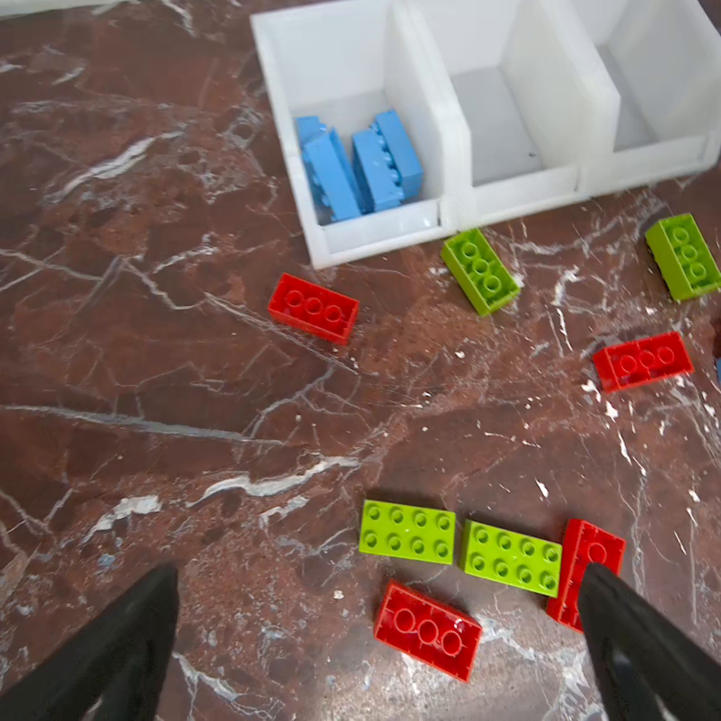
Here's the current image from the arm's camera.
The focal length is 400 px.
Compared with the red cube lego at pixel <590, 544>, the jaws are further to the left in the image.
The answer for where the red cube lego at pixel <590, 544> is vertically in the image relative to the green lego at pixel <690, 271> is down.
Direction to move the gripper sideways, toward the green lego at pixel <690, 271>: right.
